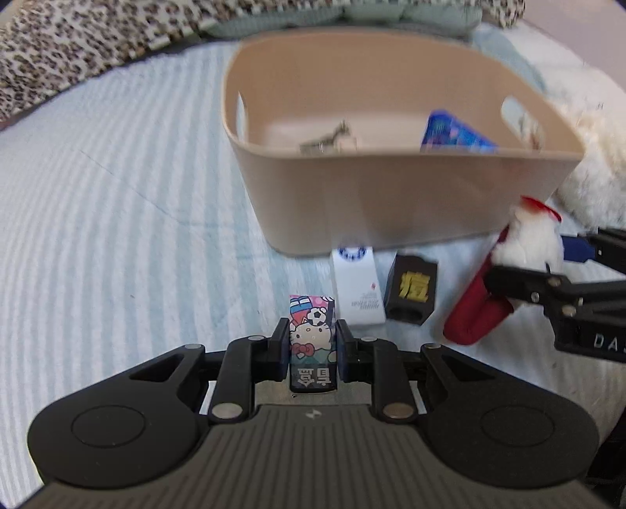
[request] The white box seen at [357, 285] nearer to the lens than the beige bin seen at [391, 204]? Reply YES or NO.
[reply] NO
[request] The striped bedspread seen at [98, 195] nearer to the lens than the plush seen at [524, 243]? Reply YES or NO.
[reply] NO
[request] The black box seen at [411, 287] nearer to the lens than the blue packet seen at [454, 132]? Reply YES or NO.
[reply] YES
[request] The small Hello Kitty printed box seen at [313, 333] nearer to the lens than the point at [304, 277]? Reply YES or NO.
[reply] YES
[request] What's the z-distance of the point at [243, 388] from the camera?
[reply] Somewhere near 0.069 m.
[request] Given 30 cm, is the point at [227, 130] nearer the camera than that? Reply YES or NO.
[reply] YES
